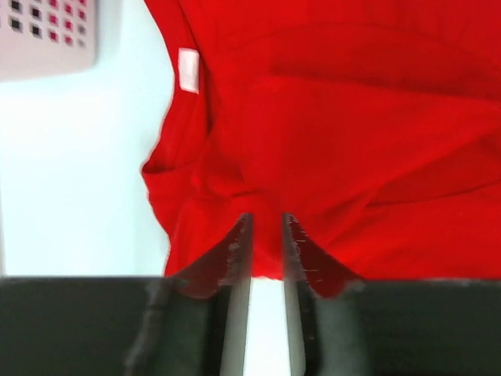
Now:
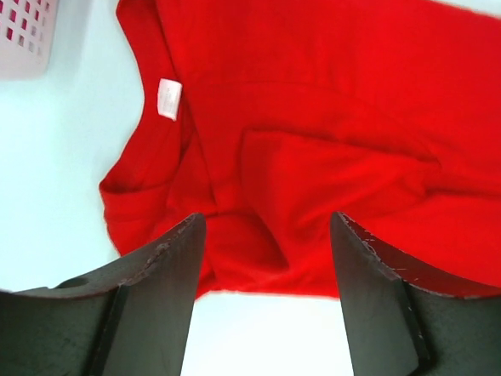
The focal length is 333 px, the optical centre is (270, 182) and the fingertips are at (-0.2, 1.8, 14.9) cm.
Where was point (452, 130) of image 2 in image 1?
out of view
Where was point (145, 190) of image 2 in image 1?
[178, 168]
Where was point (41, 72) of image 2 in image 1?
[89, 62]
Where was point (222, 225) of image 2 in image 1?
[254, 205]
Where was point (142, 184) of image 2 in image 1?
[175, 162]
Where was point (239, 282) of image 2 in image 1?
[270, 268]
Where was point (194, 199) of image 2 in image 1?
[220, 176]
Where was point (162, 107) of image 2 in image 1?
[182, 81]
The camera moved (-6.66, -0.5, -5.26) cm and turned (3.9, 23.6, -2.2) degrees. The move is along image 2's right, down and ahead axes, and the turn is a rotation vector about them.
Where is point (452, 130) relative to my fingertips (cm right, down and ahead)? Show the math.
Match in image 1: out of view, so can't triangulate
Depth ≈ 25.8 cm
Right of the camera ≈ 14.3 cm
Down from the camera ≈ -4.0 cm
From the fingertips = (right, down, depth) - fingertips = (14.3, -4.0, 25.8) - (-0.2, 1.8, 14.9) = (14.5, -5.8, 10.9) cm
Would the fingertips close on that exact spot? no
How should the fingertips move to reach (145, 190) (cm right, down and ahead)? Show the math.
Match in image 1: (178, 168)
Lens distortion: small
Without the rotation = (178, 168) rotated by (-3.9, -23.6, 2.2) degrees = (0, 183)
Parallax in x = 0 - 145 = -145 px
Pixels from centre = 0 - 270 = -270 px
Depth = (focal length · move right - pixels from centre · move ahead) / parallax = (333 · (-6.66) - (-270) · (-5.26)) / (-145) = (-2217.78 - 1420.2) / (-145) = -3637.98 / (-145) = 25.1 cm
Right of the camera = (x - centre x) · depth / focal length = (145 - 270) · 25.1 / 333 = -9.4 cm
Down from the camera = (y - centre y) · depth / focal length = (190 - 182) · 25.1 / 333 = 0.6 cm
From the fingertips = (right, down, depth) - fingertips = (-9.4, 0.6, 25.1) - (-0.2, 1.8, 14.9) = (-9.2, -1.2, 10.2) cm
Would the fingertips close on that exact spot? no
